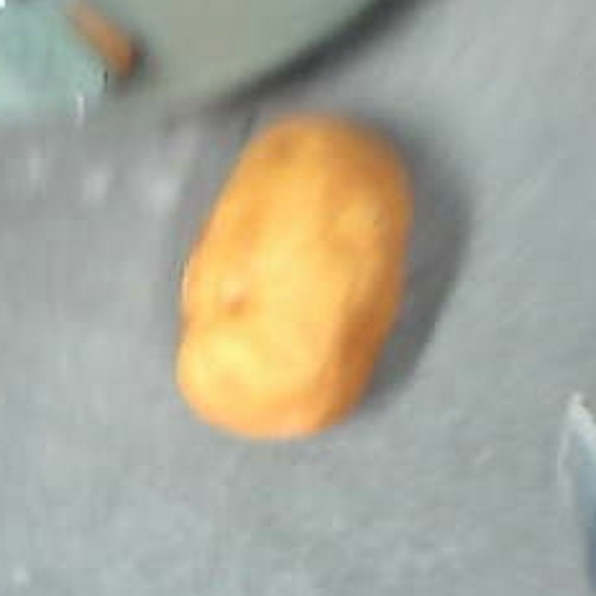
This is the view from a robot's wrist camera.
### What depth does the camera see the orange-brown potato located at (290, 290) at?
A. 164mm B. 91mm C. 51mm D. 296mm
D

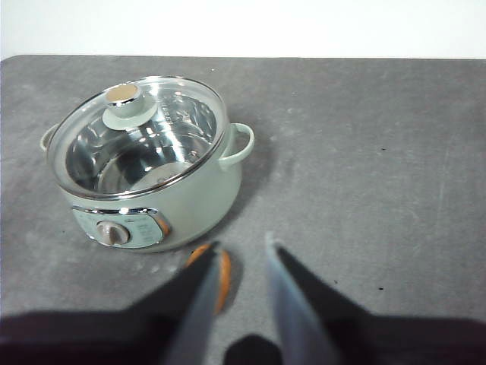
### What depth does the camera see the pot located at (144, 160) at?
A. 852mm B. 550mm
B

